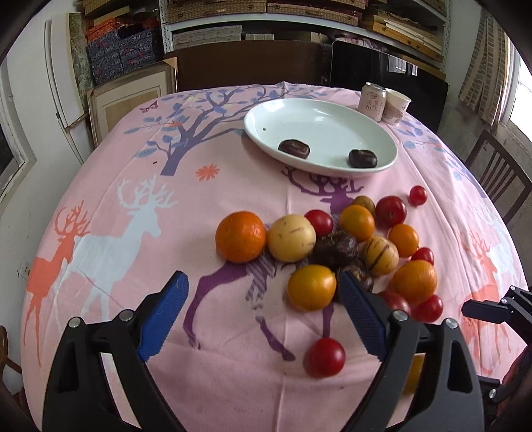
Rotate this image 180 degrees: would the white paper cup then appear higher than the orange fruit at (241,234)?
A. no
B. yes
A
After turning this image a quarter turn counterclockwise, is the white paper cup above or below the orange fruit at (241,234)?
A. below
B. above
B
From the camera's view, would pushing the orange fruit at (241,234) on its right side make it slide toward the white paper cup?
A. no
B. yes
A
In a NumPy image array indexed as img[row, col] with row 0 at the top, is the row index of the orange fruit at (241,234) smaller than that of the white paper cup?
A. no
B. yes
A
